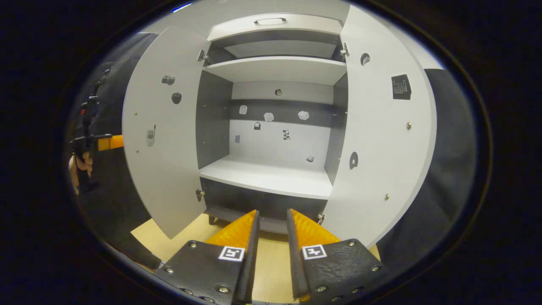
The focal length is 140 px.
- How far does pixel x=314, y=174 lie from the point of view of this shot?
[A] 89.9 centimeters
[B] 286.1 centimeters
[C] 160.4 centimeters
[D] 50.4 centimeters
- [D]
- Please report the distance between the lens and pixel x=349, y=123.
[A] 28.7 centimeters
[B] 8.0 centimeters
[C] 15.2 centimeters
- [A]
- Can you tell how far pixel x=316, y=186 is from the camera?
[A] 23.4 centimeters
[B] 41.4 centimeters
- [B]
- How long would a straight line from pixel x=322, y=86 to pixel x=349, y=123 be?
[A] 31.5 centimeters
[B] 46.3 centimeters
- [A]
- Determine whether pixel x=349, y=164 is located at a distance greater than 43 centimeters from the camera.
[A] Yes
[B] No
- [B]
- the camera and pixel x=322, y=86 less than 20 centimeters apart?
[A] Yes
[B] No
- [B]
